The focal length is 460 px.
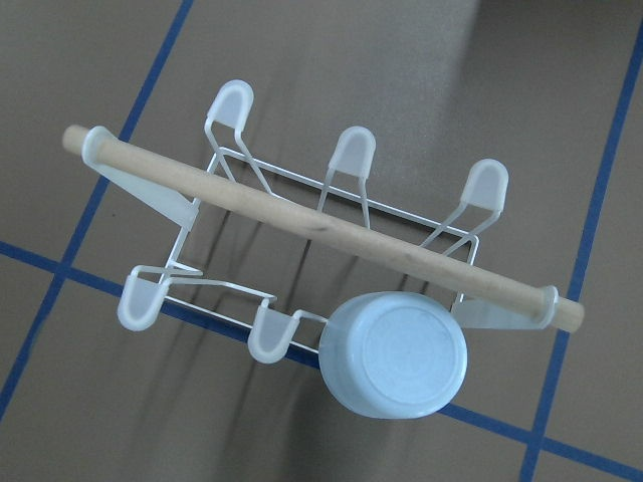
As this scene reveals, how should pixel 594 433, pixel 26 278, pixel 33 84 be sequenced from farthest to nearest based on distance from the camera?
pixel 33 84 > pixel 26 278 > pixel 594 433

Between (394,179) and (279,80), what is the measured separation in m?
0.135

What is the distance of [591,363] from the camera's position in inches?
14.42

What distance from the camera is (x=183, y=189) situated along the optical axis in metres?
0.218

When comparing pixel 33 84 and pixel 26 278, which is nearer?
pixel 26 278

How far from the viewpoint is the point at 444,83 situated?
0.411m

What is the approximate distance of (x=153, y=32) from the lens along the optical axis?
1.386 feet

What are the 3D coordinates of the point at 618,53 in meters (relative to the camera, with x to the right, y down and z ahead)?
(0.265, -0.167, 0.415)

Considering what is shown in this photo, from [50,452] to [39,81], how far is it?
314 millimetres

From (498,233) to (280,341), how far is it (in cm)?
24.4

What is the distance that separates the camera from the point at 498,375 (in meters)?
0.365

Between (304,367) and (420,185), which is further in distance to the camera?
(420,185)

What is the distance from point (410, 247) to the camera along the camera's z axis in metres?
0.209

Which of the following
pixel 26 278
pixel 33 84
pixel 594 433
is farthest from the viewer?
pixel 33 84

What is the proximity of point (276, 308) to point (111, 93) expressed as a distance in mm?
242

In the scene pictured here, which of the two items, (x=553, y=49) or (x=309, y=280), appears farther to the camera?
(x=553, y=49)

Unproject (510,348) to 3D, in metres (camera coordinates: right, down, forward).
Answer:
(0.149, 0.087, 0.369)

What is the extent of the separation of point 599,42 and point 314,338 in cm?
36.5

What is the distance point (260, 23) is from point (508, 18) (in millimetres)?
226

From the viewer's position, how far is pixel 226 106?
242 millimetres

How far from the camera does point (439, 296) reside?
37.7cm

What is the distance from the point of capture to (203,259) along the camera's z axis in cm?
38.2

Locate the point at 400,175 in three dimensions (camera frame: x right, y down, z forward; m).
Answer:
(0.066, -0.055, 0.396)
